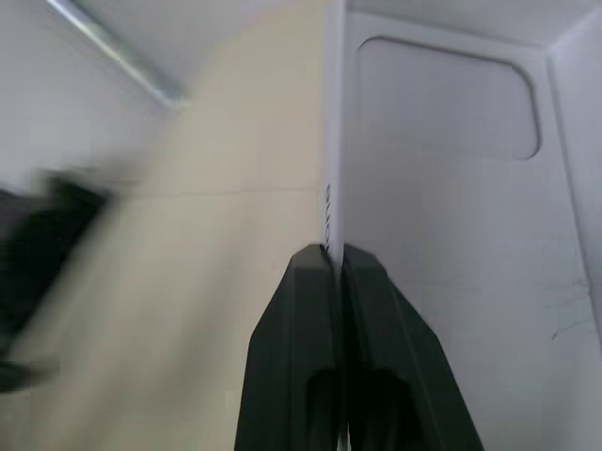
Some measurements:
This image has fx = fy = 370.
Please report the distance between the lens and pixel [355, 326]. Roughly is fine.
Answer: About 0.07 m.
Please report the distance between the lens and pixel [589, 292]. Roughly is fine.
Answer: About 0.15 m.
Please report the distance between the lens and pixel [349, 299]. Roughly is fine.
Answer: About 0.07 m.
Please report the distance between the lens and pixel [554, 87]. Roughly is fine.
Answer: About 0.18 m.
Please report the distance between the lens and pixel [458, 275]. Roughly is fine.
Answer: About 0.13 m.
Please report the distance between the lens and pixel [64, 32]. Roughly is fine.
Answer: About 0.85 m.
